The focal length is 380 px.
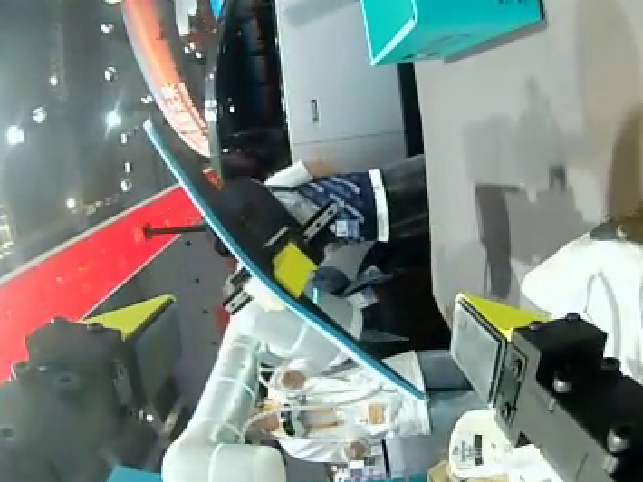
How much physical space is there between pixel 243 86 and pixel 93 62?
4.467 m

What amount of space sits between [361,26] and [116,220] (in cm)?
523.5

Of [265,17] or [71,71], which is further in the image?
[71,71]

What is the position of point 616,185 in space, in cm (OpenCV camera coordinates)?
(24.5, -3.2, 24.8)

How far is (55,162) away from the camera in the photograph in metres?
4.831

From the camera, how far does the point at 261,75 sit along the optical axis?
8.508 feet

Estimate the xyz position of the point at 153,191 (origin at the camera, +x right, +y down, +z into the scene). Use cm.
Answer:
(-317.1, -84.6, 671.3)

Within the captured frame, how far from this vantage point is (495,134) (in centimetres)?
48.9

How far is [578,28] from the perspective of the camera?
240mm

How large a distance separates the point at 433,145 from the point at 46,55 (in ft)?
20.053

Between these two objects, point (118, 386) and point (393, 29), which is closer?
point (118, 386)

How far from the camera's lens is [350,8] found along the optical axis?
7.537 ft

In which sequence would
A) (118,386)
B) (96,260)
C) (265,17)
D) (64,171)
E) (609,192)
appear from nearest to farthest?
(118,386) < (609,192) < (265,17) < (64,171) < (96,260)

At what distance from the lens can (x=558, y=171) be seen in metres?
0.341

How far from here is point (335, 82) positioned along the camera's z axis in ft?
8.115

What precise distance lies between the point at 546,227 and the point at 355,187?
4.979 feet

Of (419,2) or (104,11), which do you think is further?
(104,11)

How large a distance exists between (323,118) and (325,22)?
684 millimetres

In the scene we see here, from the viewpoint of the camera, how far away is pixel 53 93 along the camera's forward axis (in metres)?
4.532

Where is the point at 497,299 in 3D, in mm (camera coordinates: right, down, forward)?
(282, 106, 576)

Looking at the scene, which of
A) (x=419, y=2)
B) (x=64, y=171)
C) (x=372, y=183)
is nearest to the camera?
(x=419, y=2)

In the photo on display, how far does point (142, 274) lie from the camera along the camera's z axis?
6576 millimetres

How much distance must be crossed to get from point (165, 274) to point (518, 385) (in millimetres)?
7165
